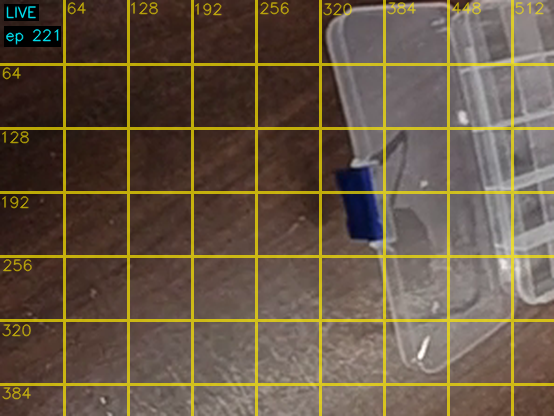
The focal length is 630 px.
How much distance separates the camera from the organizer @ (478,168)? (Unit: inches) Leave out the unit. 9.8
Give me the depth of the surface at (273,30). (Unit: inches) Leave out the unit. 8.6
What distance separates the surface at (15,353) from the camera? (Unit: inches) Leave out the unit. 7.6
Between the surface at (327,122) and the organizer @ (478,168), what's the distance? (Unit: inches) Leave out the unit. 2.7
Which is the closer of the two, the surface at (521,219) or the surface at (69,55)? surface at (69,55)
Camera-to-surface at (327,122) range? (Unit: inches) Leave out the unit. 9.0
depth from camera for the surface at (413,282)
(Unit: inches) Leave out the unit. 9.5
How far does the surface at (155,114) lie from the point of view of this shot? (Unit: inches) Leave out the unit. 8.2
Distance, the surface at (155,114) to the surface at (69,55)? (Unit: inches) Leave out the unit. 1.4
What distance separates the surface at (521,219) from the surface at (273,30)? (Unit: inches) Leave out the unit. 5.1
